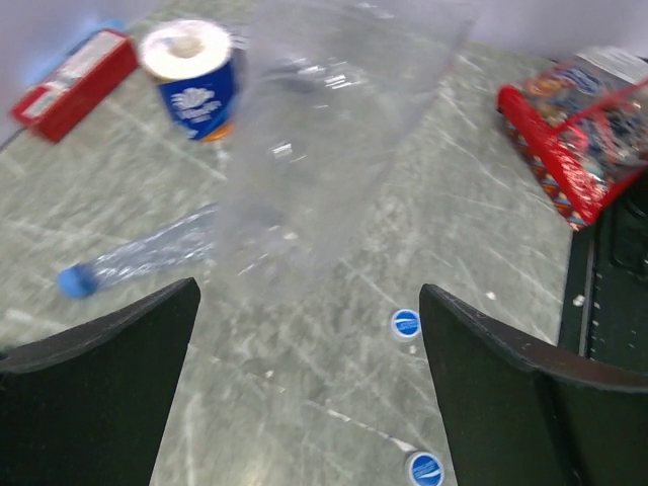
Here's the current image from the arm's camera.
Operator: Does a rightward nudge carry the red box at 57,103 toward the centre or away from the centre of the image?
A: toward the centre
B: away from the centre
Robot: A
Operator: Would recording the width of the round blue cap at 77,282 in place of the width of the red box at 57,103 underestimate or overestimate the true width of the red box at 57,103?
A: overestimate
B: underestimate
Robot: B
Operator: Is the horizontal gap from the round blue cap at 77,282 to the left edge bigger than half the image width?
A: yes
B: no
Robot: B
Operator: If the red box at 57,103 slid sideways at a constant speed, which way, right or left, would get it out of the photo sooner?
A: right
B: left
Robot: B
